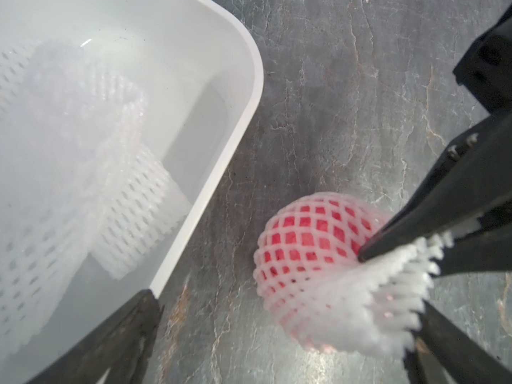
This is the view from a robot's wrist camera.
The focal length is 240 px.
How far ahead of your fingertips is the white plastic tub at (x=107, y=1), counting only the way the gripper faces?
Approximately 143 mm.

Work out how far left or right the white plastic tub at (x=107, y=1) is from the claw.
My estimate is 118 mm left.

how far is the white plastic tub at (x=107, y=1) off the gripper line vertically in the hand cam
Move 109 mm up.

